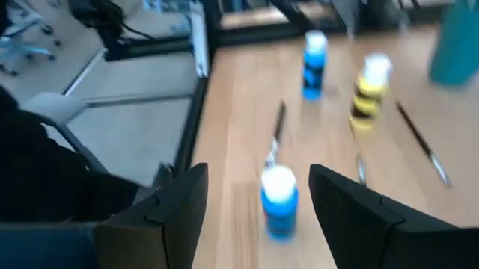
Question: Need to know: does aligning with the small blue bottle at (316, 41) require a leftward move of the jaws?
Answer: nope

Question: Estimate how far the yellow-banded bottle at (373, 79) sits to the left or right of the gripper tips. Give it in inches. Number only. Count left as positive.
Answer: -6.0

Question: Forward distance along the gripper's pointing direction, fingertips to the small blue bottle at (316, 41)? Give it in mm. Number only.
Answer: 276

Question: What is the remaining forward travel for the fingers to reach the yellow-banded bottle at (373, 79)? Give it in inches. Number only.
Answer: 8.0

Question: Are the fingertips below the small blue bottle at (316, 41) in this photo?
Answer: yep

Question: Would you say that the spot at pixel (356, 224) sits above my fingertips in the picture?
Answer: nope

